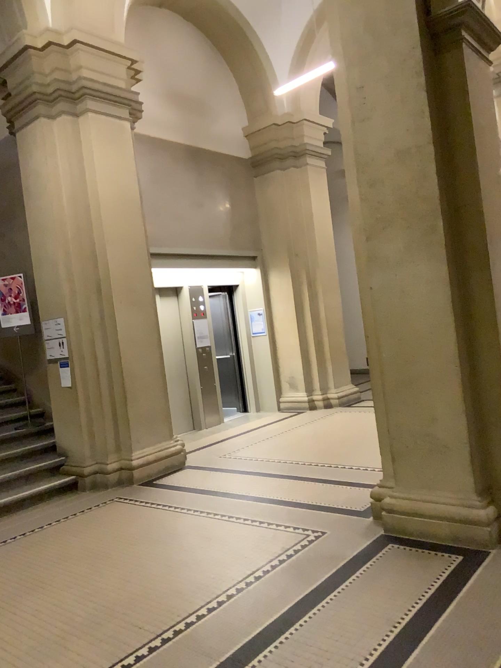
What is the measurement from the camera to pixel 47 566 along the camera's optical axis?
12.3 ft

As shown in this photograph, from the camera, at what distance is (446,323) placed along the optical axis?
134 inches

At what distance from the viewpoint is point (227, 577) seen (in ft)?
10.7

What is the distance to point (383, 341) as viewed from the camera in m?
3.71

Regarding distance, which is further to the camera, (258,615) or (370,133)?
(370,133)

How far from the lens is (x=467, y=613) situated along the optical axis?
8.49ft

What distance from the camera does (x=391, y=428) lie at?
12.2 ft

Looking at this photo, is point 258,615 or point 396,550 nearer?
point 258,615

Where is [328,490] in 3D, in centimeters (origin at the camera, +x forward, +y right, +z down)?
(460, 66, 136)

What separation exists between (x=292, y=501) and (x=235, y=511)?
467 mm

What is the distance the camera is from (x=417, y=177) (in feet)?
11.2

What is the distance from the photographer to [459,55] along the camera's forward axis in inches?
139

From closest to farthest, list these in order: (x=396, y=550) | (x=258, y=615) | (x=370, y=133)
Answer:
(x=258, y=615) → (x=396, y=550) → (x=370, y=133)

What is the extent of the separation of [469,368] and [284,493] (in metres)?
1.98

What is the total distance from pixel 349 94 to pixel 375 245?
103 centimetres

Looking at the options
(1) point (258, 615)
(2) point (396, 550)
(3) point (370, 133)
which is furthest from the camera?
(3) point (370, 133)

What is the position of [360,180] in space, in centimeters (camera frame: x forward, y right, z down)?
(368, 74, -97)

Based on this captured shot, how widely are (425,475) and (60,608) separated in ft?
7.61

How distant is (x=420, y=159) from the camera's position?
3.40m

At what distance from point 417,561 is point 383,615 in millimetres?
628

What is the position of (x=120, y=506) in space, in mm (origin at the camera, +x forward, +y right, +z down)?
(4859, -1134, 1574)

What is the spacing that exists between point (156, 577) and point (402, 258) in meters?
2.49
